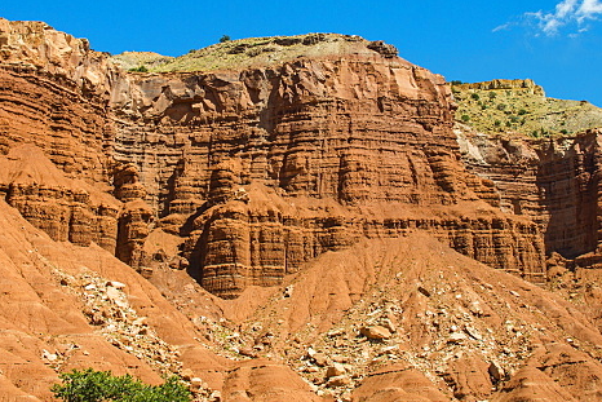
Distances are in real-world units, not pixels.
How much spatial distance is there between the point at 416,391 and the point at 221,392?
14.3 meters

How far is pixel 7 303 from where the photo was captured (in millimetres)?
72056

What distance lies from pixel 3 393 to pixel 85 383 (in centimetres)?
2215

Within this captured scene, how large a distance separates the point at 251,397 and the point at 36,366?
1808cm

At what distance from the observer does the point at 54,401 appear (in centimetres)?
6226

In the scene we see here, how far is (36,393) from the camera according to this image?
204ft

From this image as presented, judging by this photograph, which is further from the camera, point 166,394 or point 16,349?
point 16,349

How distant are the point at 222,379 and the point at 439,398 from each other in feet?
53.0

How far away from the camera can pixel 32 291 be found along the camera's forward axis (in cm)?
7516

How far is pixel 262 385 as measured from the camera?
78124 millimetres

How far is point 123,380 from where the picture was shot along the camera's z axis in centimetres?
4090

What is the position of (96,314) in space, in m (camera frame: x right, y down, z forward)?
(-14.94, 8.24, 77.54)

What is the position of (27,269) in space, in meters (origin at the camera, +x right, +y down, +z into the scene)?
(-20.08, 4.99, 77.80)

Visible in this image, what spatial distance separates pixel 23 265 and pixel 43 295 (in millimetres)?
3534

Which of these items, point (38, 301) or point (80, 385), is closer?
point (80, 385)

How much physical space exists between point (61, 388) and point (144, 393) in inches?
127

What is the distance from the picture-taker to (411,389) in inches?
3106

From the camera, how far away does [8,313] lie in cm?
7110

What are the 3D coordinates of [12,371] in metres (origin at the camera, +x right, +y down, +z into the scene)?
(-17.19, 10.10, 63.49)

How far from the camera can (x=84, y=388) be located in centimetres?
3951
